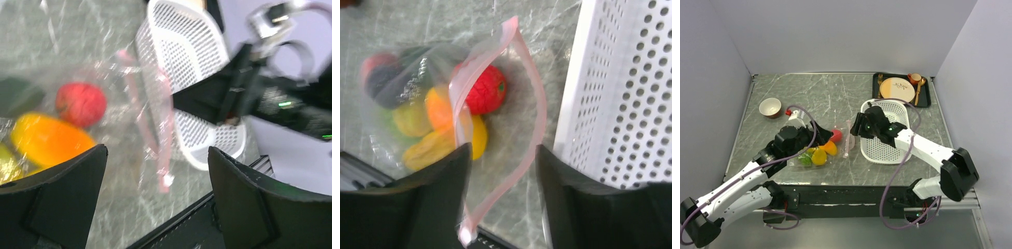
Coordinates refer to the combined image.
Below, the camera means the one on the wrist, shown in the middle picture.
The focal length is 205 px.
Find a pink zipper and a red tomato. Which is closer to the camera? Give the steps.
Pink zipper: at (541, 111), depth ~ 25.6 cm
Red tomato: at (486, 89), depth ~ 23.0 cm
Compare the depths: 23.0 < 25.6
Answer: red tomato
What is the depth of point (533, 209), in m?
0.289
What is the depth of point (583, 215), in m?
0.056
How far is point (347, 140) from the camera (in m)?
0.543
